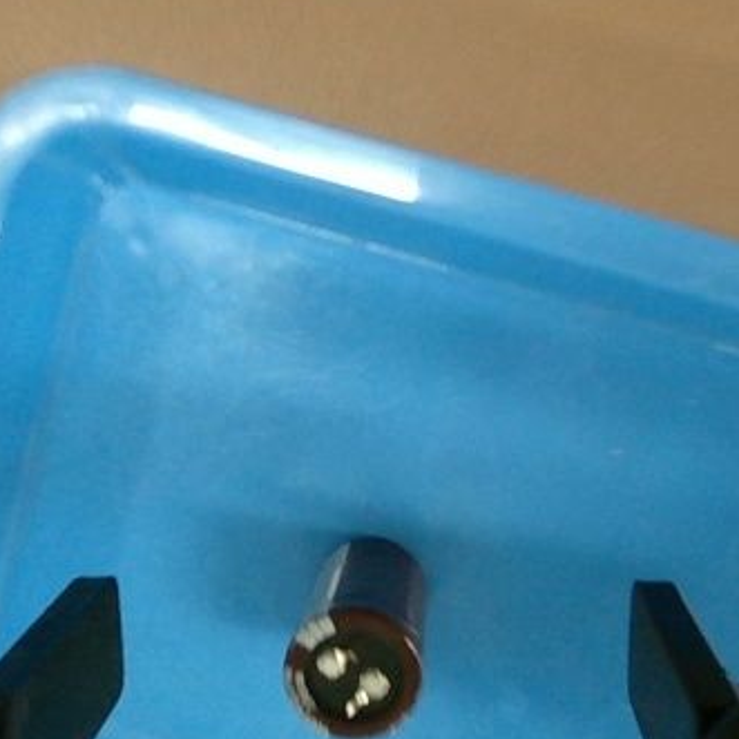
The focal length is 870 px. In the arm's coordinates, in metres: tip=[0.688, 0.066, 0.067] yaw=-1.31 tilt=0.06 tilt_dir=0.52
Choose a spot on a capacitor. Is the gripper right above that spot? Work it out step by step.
Capacitor: at (356, 650)
Going straight down, the gripper lands at: (385, 577)
Offset right in the image ~ -0.006 m
Offset up in the image ~ -0.010 m
Image right, in the arm's axes = (cos(yaw), sin(yaw)) = (cos(-1.31), sin(-1.31)) = (0.258, -0.966)
Image up, in the arm's axes = (-sin(yaw), cos(yaw)) = (0.966, 0.258)
Move = offset right * image right + offset up * image up = -0.006 * (0.258, -0.966) + (-0.010) * (0.966, 0.258) = (-0.011, 0.003) m
New position = tip + move = (0.688, 0.066) + (-0.011, 0.003) = (0.677, 0.069) m
Length of the move = sqrt((-0.011)**2 + 0.003**2) = 0.011 m
Lined up (within 0.02 m)? 0.011 < 0.02, so yes
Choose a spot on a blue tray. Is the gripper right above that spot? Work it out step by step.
Blue tray: at (226, 338)
Going straight down, the gripper lands at: (385, 577)
Offset right in the image ~ -0.043 m
Offset up in the image ~ 0.053 m
Image right, in the arm's axes = (cos(yaw), sin(yaw)) = (cos(-1.31), sin(-1.31)) = (0.258, -0.966)
Image up, in the arm's axes = (-sin(yaw), cos(yaw)) = (0.966, 0.258)
Move = offset right * image right + offset up * image up = -0.043 * (0.258, -0.966) + 0.053 * (0.966, 0.258) = (0.040, 0.055) m
New position = tip + move = (0.688, 0.066) + (0.040, 0.055) = (0.728, 0.121) m
Length of the move = sqrt(0.040**2 + 0.055**2) = 0.068 m
Lined up (within 0.02 m)? 0.068 >= 0.02, so no
